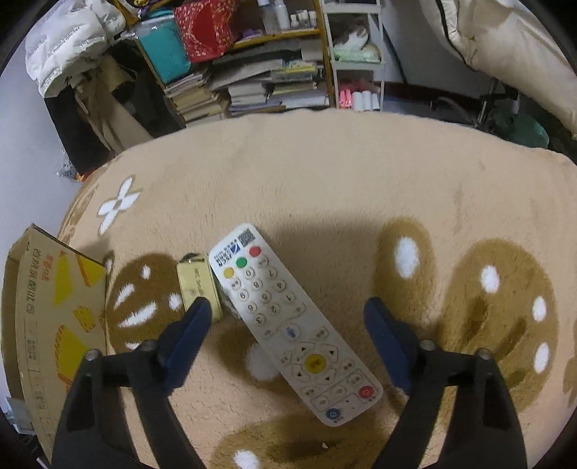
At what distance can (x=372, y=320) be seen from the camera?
9.5cm

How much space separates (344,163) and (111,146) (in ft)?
3.592

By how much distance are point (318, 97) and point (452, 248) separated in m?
0.872

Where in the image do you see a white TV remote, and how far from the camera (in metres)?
[288, 320], 0.125 metres

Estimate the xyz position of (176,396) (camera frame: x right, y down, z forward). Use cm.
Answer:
(-8.7, 12.2, 12.5)

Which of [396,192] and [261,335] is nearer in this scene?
[261,335]

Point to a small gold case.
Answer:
(198, 288)

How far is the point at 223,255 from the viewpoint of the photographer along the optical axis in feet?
0.507

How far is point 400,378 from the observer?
6.3 centimetres

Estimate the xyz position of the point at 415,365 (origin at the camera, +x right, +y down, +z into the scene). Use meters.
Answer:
(0.045, 0.045, 0.060)

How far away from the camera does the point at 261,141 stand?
0.229 metres

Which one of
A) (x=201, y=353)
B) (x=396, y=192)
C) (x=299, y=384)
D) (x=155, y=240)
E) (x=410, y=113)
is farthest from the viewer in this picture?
(x=410, y=113)

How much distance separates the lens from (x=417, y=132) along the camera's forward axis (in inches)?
7.80

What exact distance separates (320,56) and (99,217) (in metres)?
0.882

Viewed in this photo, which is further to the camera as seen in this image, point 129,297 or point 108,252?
point 108,252

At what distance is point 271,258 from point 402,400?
0.130 m

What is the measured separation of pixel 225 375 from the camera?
0.129 m

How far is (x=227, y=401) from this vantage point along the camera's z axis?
120 millimetres

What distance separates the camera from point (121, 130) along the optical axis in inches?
28.00
